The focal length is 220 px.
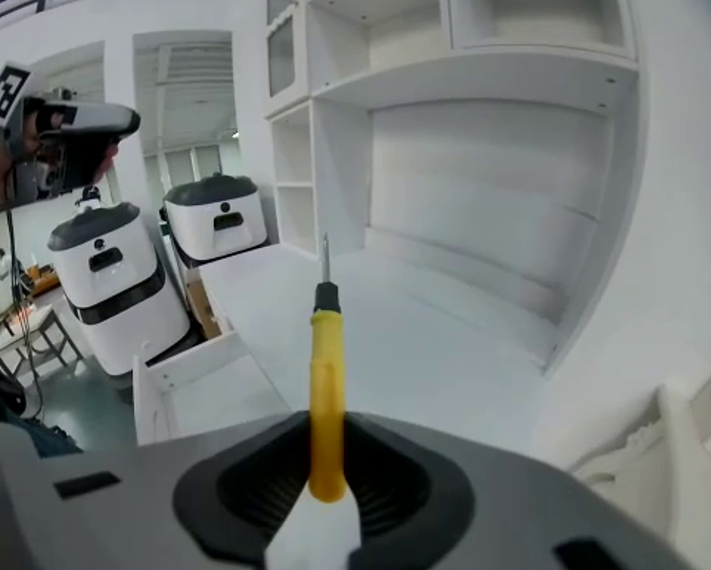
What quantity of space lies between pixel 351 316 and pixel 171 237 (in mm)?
1258

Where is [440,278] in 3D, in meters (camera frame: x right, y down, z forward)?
(0.259, -0.023, 0.667)

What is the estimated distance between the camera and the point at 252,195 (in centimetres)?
115.1

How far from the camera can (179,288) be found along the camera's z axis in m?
1.290

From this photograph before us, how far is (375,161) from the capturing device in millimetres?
766

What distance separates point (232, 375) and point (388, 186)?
76.1 centimetres

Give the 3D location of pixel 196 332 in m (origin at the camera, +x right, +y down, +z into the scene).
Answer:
(-0.998, 0.288, 1.184)

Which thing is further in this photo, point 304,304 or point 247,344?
point 304,304

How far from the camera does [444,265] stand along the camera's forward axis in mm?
683

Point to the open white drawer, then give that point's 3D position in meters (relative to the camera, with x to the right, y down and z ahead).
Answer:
(189, 375), at (-0.396, 0.212, 0.422)

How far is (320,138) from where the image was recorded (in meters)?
0.605

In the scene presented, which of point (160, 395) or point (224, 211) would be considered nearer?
point (160, 395)

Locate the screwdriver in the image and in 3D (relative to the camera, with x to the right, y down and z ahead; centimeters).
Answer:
[328, 375], at (-1.4, 4.7, 10.9)

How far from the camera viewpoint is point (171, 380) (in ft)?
1.287

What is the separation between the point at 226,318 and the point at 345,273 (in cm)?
36.8

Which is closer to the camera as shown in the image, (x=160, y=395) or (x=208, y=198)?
(x=160, y=395)

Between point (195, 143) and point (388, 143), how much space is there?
6641 millimetres

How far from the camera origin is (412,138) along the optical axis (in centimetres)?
63.7

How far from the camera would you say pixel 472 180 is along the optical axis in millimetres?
558
